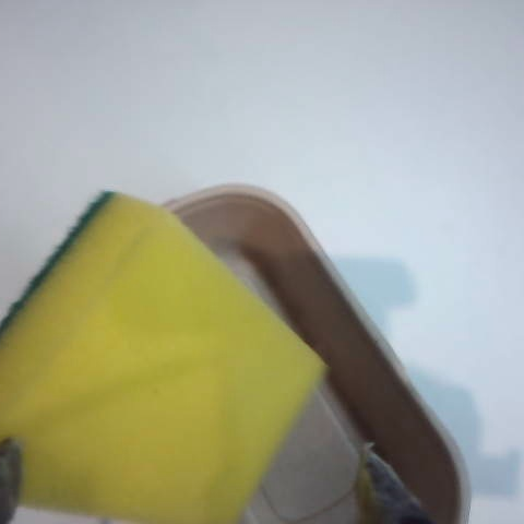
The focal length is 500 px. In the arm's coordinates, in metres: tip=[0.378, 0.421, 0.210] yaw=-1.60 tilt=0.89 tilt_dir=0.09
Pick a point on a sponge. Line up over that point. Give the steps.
Sponge: at (147, 384)
Where the gripper would land: (262, 443)
Gap right in the image: about -0.017 m
Gap up in the image: about 0.015 m
Image right, in the arm's axes = (cos(yaw), sin(yaw)) = (cos(-1.60), sin(-1.60)) = (-0.029, -1.000)
Image up, in the arm's axes = (-sin(yaw), cos(yaw)) = (1.000, -0.029)
Move = gap right * image right + gap up * image up = -0.017 * (-0.029, -1.000) + 0.015 * (1.000, -0.029) = (0.015, 0.017) m
Target = tip + move = (0.378, 0.421) + (0.015, 0.017) = (0.393, 0.438) m
Distance to move = sqrt(0.015^2 + 0.017^2) = 0.023 m
Lined up to begin with (within 0.02 m)? 0.023 >= 0.02, so no
